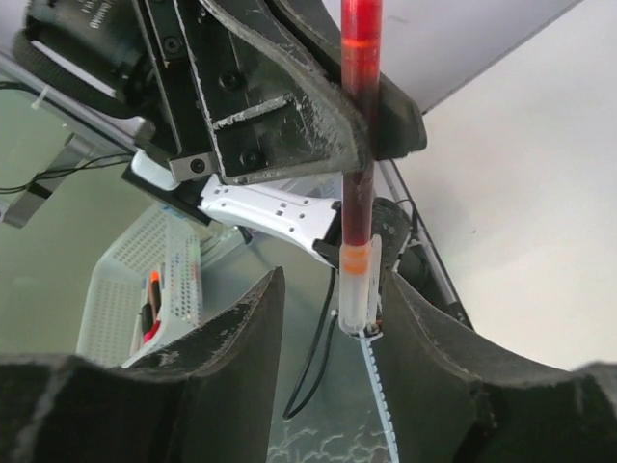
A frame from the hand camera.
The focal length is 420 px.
Q: Is the surface at (x=316, y=421) less than 30 cm from the camera? Reply YES or NO.
A: NO
Q: 30 cm — is the surface at (x=12, y=131) closer than that to the camera? Reply YES or NO.
A: NO
Q: Find the depth of the surface at (x=322, y=165). Answer in cm.
A: 12.0 cm
Q: the depth at the surface at (x=329, y=381)? Answer in cm.
A: 51.6 cm
Q: Judging by depth only, is the surface at (x=237, y=48) nearer to the viewer than the surface at (x=539, y=130)? Reply YES or NO.
A: YES
